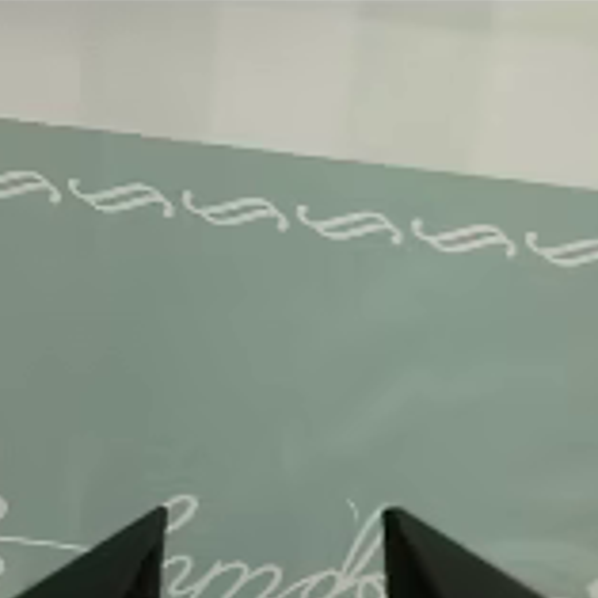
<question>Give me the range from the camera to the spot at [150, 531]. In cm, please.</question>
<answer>17.2 cm.</answer>
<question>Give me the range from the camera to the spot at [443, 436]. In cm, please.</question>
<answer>28.7 cm.</answer>
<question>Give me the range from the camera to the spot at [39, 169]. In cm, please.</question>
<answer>27.5 cm.</answer>
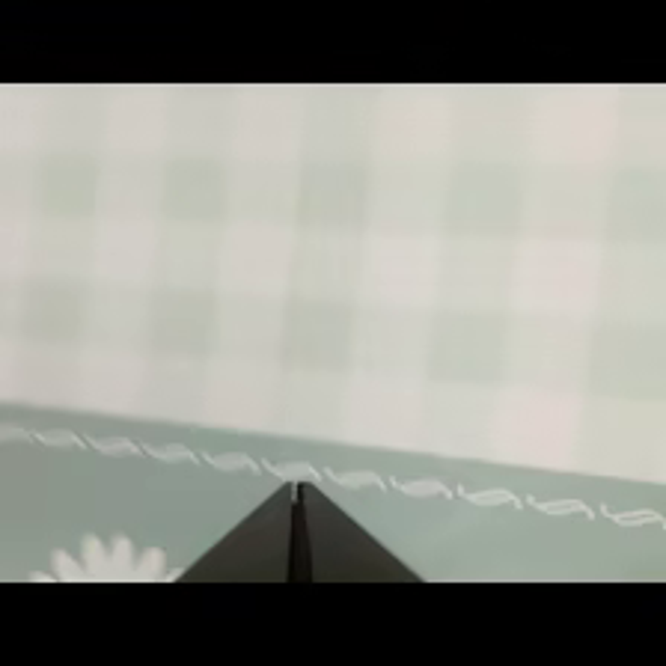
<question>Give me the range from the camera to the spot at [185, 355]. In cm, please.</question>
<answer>39.1 cm.</answer>
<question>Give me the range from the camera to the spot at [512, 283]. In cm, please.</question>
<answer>35.5 cm.</answer>
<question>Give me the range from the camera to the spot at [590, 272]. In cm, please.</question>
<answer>34.8 cm.</answer>
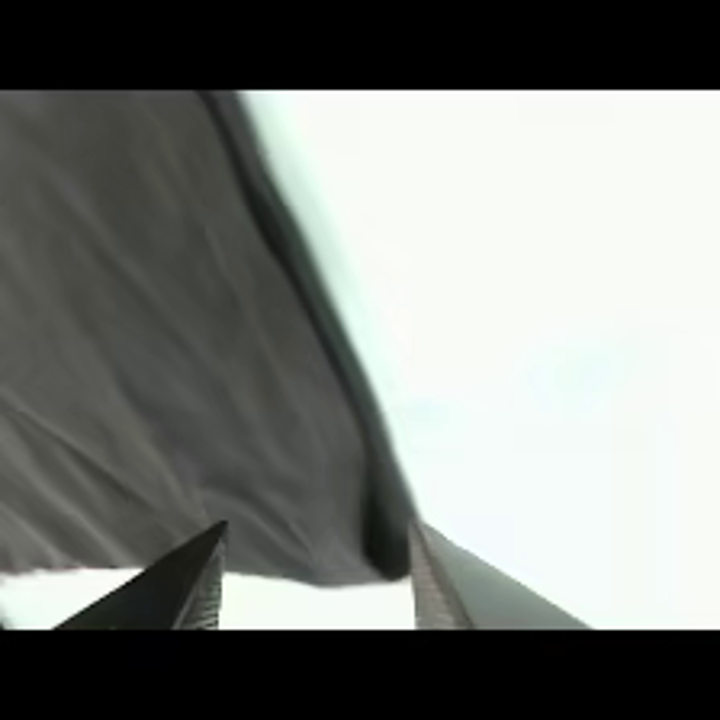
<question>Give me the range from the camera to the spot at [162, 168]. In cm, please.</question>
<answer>20.5 cm.</answer>
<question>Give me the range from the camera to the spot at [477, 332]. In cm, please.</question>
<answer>17.1 cm.</answer>
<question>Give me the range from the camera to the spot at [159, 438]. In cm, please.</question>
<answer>27.7 cm.</answer>
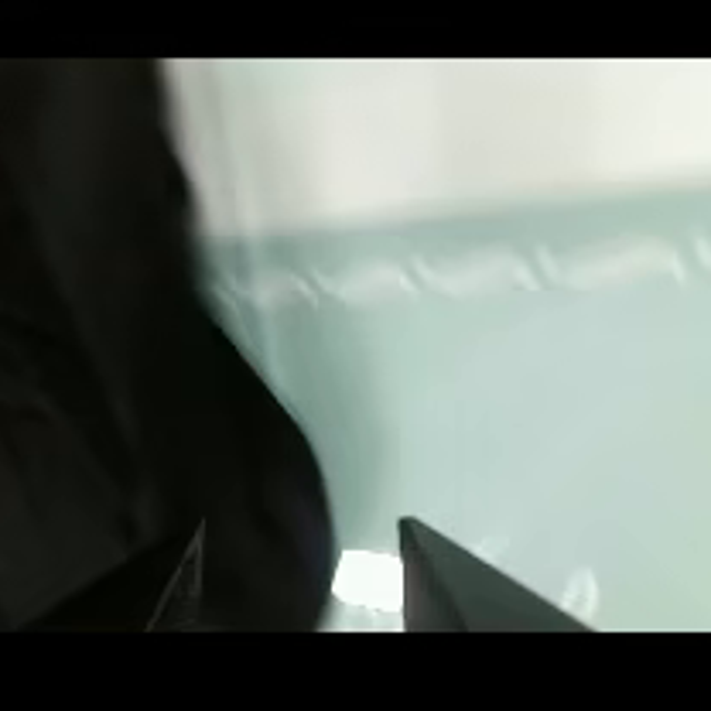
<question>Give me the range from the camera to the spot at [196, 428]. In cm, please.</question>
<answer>26.9 cm.</answer>
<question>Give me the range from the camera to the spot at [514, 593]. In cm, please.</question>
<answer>14.9 cm.</answer>
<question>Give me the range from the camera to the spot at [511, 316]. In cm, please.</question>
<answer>21.7 cm.</answer>
